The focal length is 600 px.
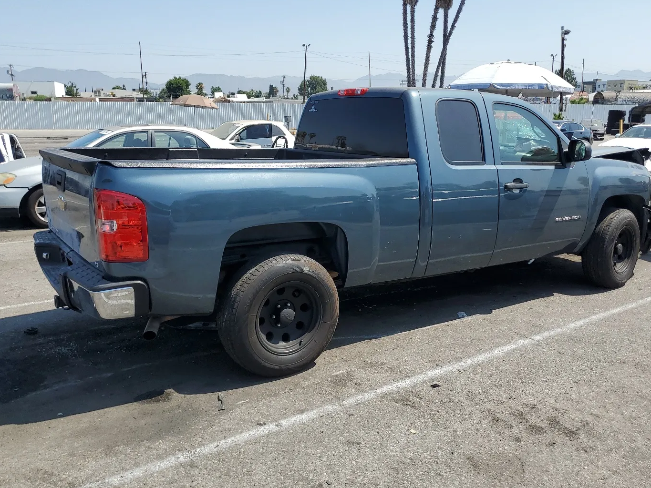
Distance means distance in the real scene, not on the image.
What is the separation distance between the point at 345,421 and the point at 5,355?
8.98 feet

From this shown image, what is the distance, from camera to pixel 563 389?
414 centimetres

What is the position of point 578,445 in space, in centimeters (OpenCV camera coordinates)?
(145, 116, 343)

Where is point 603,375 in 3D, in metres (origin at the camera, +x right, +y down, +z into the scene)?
(2.02, 0.96, 4.36)

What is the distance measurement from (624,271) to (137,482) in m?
5.60

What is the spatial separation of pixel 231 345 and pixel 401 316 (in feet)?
6.93

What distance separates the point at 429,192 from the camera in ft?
15.6

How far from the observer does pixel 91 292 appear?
3564 millimetres

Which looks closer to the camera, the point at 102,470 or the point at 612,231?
the point at 102,470

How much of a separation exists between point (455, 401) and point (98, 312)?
231 cm

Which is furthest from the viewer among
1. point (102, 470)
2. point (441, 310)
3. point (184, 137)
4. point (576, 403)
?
point (184, 137)

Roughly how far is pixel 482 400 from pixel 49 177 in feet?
11.6

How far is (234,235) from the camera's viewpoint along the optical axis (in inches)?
161

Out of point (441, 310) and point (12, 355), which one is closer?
point (12, 355)

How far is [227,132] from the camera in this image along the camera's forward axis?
46.5 feet

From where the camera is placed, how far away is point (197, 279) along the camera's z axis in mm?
3832

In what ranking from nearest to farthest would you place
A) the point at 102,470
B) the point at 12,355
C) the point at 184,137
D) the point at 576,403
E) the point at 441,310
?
the point at 102,470 → the point at 576,403 → the point at 12,355 → the point at 441,310 → the point at 184,137

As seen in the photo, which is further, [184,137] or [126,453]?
[184,137]

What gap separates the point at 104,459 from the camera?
328 centimetres

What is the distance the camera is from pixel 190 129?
9.90 metres

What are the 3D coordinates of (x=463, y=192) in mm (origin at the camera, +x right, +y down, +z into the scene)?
(1144, -424, 4965)

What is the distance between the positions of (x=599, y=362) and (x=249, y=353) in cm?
267

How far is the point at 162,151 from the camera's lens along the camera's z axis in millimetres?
6068
